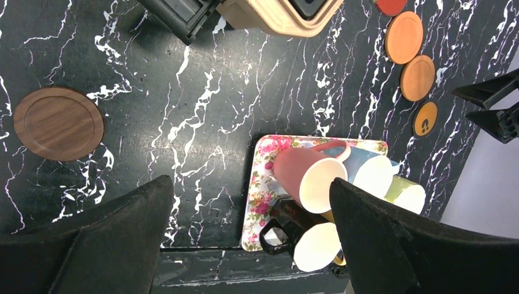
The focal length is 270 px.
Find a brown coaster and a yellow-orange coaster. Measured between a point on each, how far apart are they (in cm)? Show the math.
Brown coaster: at (58, 117), depth ≈ 30.8 cm
Yellow-orange coaster: at (424, 124), depth ≈ 58.1 cm
Difference in the image plane ≈ 60.7 cm
Depth difference = 58.1 − 30.8 = 27.3 cm
Total distance = √(difference in the image plane² + depth difference²) = √(60.7² + 27.3²) = 66.6 cm
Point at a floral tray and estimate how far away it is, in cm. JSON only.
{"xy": [265, 190], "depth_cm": 45.9}
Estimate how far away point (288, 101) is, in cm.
43.1
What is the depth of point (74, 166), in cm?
33.5
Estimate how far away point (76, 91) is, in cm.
31.1
